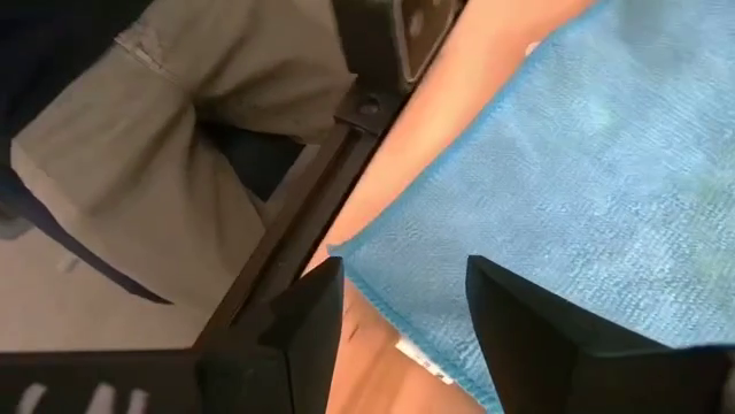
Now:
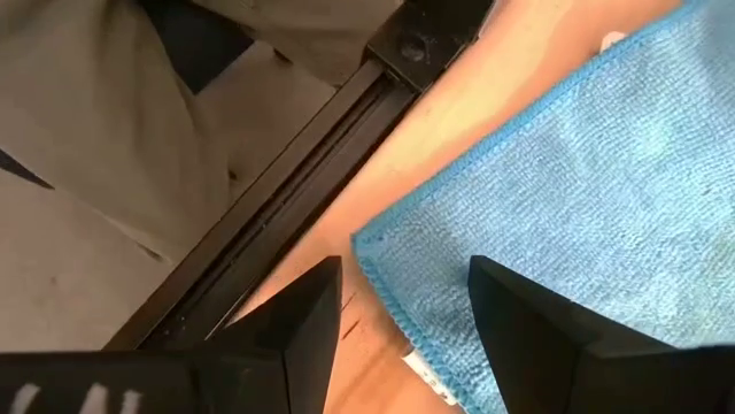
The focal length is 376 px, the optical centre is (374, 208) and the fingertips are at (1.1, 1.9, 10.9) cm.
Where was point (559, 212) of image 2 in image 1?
[520, 197]
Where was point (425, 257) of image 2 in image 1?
[403, 258]
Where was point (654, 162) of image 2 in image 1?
[605, 133]
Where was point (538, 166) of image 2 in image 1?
[492, 164]
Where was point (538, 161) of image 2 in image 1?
[491, 161]
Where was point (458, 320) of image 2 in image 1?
[439, 305]
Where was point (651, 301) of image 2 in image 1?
[640, 258]
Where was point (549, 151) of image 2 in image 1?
[499, 150]
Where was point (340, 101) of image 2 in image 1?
[322, 158]
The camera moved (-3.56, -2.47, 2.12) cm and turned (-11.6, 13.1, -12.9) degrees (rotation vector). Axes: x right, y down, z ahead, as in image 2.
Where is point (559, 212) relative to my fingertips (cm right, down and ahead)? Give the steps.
Match in image 1: (520, 197)
Lens distortion: small
Without the rotation = (520, 197) rotated by (11.6, -13.1, 12.9) degrees = (437, 145)
Parallax in x = 437 − 559 = -122 px
Pixels from centre = 437 − 374 = 63 px
Depth = (focal length × move right − pixels from centre × move ahead) ÷ parallax = (376 × (-3.56) − 63 × 2.12) ÷ (-122) = (-1338.56 − 133.56) ÷ (-122) = -1472.12 ÷ (-122) = 12.1 cm
Right of the camera = (x − centre x) × depth ÷ focal length = (559 − 374) × 12.1 ÷ 376 = 6.0 cm
Down from the camera = (y − centre y) × depth ÷ focal length = (212 − 208) × 12.1 ÷ 376 = 0.1 cm
From the fingertips = (right, down, depth) − fingertips = (6.0, 0.1, 12.1) − (1.1, 1.9, 10.9) = (4.9, -1.8, 1.2) cm
If I closed now, would that point be between the fingertips? no
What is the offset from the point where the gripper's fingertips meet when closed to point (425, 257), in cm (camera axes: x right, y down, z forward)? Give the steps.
Match in image 1: (403, 258)
Lens distortion: small
Without the rotation = (403, 258) rotated by (11.6, -13.1, 12.9) degrees = (314, 177)
Parallax in x = 314 − 425 = -111 px
Pixels from centre = 314 − 374 = -60 px
Depth = (focal length × move right − pixels from centre × move ahead) ÷ parallax = (376 × (-3.56) − (-60) × 2.12) ÷ (-111) = (-1338.56 − (-127.2)) ÷ (-111) = -1211.36 ÷ (-111) = 10.9 cm
Right of the camera = (x − centre x) × depth ÷ focal length = (425 − 374) × 10.9 ÷ 376 = 1.5 cm
Down from the camera = (y − centre y) × depth ÷ focal length = (257 − 208) × 10.9 ÷ 376 = 1.4 cm
From the fingertips = (right, down, depth) − fingertips = (1.5, 1.4, 10.9) − (1.1, 1.9, 10.9) = (0.4, -0.5, 0.0) cm
If I closed now, would that point be between the fingertips? yes
